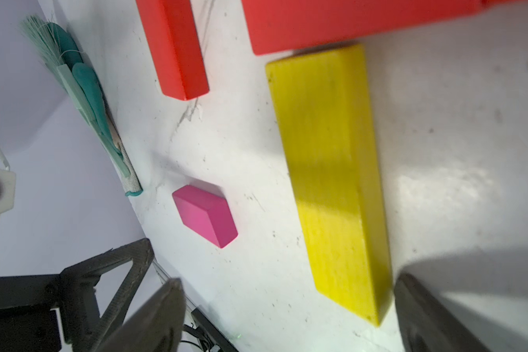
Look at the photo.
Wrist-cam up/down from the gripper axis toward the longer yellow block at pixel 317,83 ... up
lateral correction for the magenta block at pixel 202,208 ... left
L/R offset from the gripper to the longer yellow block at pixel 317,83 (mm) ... right 7
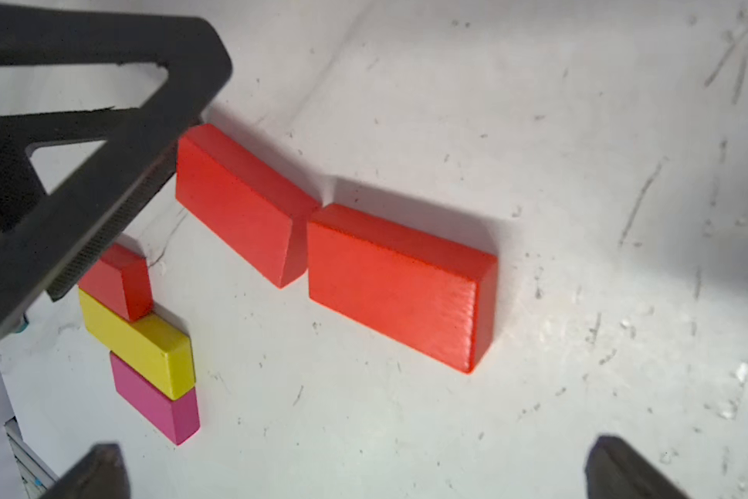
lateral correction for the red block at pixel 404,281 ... right
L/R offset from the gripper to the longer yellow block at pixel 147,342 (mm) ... left 105
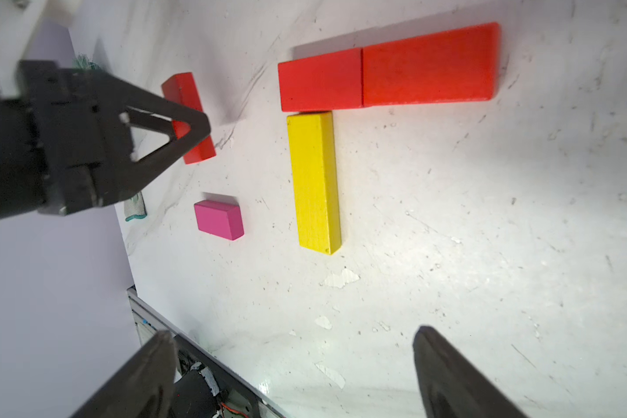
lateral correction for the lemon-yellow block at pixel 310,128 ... right
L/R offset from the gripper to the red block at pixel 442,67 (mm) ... right 66
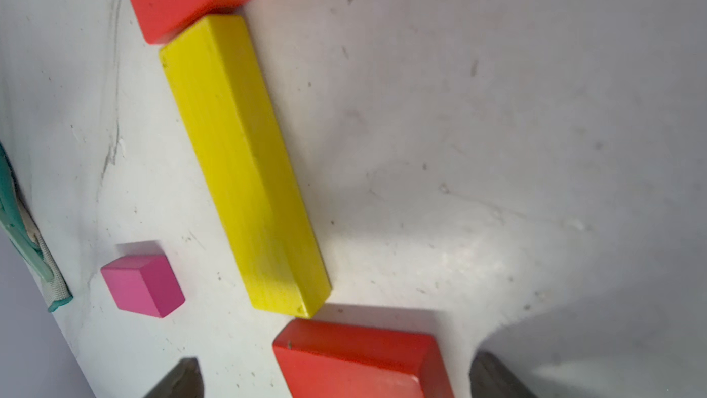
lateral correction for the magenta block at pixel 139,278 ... left
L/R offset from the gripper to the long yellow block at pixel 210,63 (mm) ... left 35
